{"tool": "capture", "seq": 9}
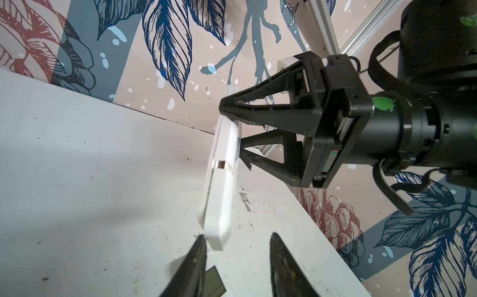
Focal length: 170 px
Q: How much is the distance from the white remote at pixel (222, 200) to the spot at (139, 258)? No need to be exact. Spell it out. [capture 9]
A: Fourteen centimetres
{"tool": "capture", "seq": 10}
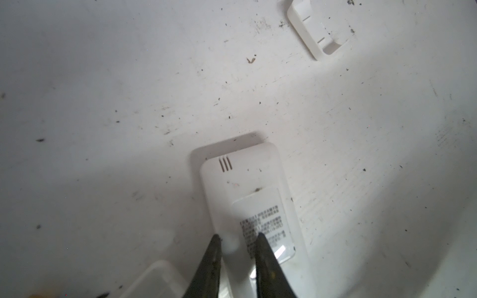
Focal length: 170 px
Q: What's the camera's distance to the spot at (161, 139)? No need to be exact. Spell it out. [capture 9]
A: Thirty-three centimetres
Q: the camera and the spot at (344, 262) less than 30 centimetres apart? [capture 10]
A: Yes
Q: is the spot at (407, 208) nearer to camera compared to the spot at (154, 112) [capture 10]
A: No
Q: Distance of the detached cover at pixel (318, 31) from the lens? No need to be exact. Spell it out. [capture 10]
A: Sixteen centimetres
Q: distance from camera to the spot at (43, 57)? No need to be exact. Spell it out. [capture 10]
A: Nine centimetres
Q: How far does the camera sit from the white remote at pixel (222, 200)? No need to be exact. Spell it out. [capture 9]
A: Ten centimetres
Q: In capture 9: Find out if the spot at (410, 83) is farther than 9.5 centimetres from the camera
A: Yes
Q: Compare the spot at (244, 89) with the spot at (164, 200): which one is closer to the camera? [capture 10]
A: The spot at (164, 200)
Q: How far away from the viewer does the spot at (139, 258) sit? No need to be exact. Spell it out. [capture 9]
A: Seventeen centimetres
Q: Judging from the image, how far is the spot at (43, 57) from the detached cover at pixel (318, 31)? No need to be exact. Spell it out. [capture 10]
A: Twenty centimetres
